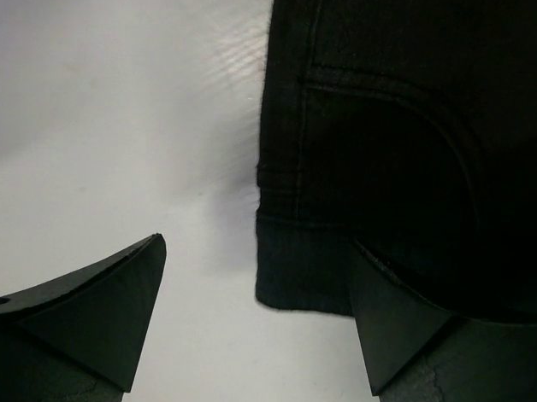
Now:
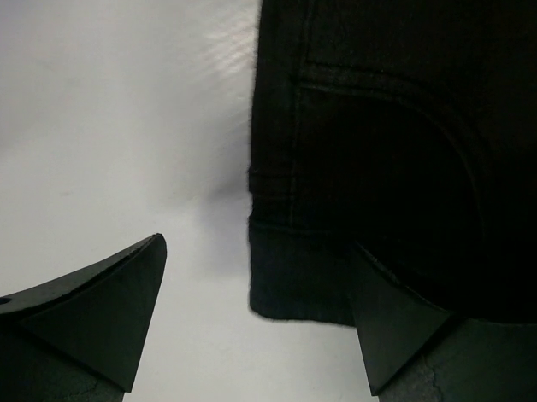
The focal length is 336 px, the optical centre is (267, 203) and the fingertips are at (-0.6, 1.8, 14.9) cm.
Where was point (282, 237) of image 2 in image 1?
[288, 229]
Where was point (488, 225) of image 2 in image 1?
[483, 219]
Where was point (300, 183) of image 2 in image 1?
[306, 178]
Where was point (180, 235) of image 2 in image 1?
[190, 230]
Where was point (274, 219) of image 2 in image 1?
[281, 212]
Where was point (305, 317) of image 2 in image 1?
[308, 307]
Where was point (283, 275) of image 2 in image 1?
[289, 266]
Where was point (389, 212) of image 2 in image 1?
[389, 206]
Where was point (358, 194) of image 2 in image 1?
[360, 188]
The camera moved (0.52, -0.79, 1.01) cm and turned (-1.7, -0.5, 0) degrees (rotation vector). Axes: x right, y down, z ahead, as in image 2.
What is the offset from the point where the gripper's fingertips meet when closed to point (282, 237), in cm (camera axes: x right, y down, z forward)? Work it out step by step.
In image 1: (288, 229)
Lens distortion: small
Without the rotation = (288, 229) rotated by (1.7, 0.5, 0) degrees = (291, 219)
Disparity in y = 219 − 237 = -18 px
Pixels from centre = 219 − 203 = 16 px
Depth = (focal length × move down − pixels from centre × move ahead) ÷ disparity = (336 × (-0.79) − 16 × 1.01) ÷ (-18) = (-265.44 − 16.16) ÷ (-18) = -281.6 ÷ (-18) = 15.6 cm
Right of the camera = (x − centre x) × depth ÷ focal length = (282 − 267) × 15.6 ÷ 336 = 0.7 cm
Down from the camera = (y − centre y) × depth ÷ focal length = (237 − 203) × 15.6 ÷ 336 = 1.6 cm
From the fingertips = (right, down, depth) − fingertips = (0.7, 1.6, 15.6) − (-0.6, 1.8, 14.9) = (1.3, -0.2, 0.7) cm
Would the fingertips close on that exact spot? maybe
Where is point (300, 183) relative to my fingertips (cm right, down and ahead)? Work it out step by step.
In image 1: (306, 178)
Lens distortion: small
Without the rotation = (306, 178) rotated by (1.7, 0.5, 0) degrees = (309, 168)
Disparity in y = 168 − 183 = -15 px
Pixels from centre = 168 − 203 = -35 px
Depth = (focal length × move down − pixels from centre × move ahead) ÷ disparity = (336 × (-0.79) − (-35) × 1.01) ÷ (-15) = (-265.44 − (-35.35)) ÷ (-15) = -230.09 ÷ (-15) = 15.3 cm
Right of the camera = (x − centre x) × depth ÷ focal length = (300 − 267) × 15.3 ÷ 336 = 1.5 cm
Down from the camera = (y − centre y) × depth ÷ focal length = (183 − 203) × 15.3 ÷ 336 = -0.9 cm
From the fingertips = (right, down, depth) − fingertips = (1.5, -0.9, 15.3) − (-0.6, 1.8, 14.9) = (2.1, -2.7, 0.4) cm
Would the fingertips close on that exact spot? no
